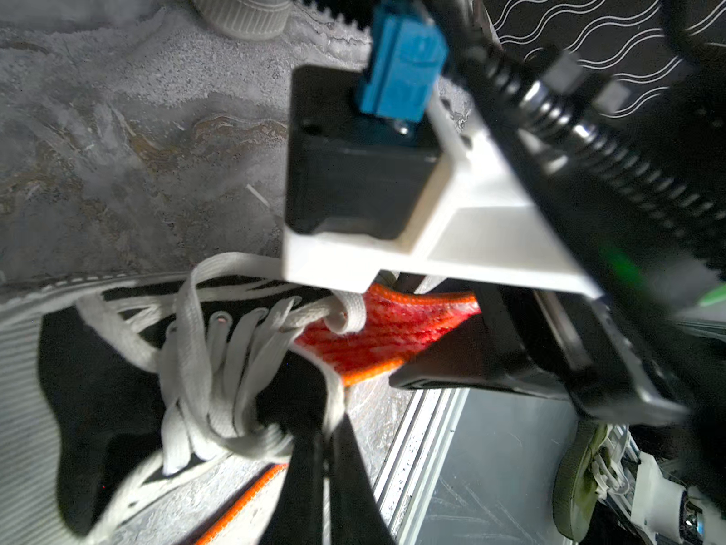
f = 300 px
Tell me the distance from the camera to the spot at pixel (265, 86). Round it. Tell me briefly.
0.23 meters from the camera.
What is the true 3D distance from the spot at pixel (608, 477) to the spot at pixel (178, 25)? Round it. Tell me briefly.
About 0.80 meters.
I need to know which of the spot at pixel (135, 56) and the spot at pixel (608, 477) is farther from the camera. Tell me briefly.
The spot at pixel (608, 477), I'd say.
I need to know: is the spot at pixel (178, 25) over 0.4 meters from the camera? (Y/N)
N
